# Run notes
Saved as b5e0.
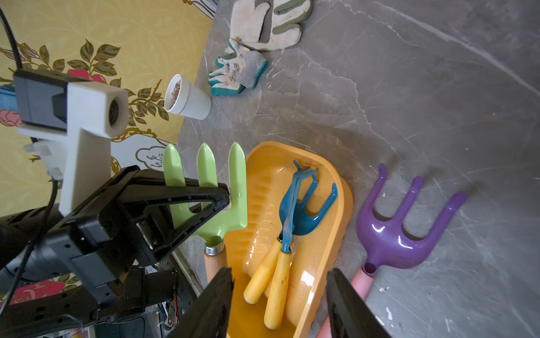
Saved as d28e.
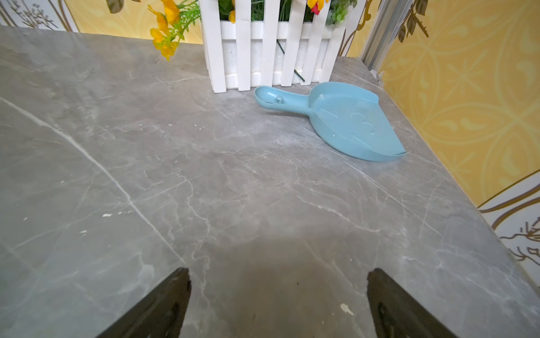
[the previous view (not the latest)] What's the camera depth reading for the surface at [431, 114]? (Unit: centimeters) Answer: around 20.7 cm
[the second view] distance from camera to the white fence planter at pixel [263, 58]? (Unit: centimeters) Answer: around 27.4 cm
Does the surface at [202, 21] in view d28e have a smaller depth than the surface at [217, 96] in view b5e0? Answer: yes
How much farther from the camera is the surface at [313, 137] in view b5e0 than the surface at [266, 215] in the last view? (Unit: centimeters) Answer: 11.5 cm
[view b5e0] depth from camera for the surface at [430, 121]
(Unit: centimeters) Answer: around 20.6 cm
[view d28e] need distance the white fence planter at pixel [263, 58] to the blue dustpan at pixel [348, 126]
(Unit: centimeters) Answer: around 15.1 cm
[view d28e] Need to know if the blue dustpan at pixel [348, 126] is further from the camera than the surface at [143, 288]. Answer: yes
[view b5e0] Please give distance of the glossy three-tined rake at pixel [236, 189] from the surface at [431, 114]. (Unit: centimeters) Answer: around 22.2 cm
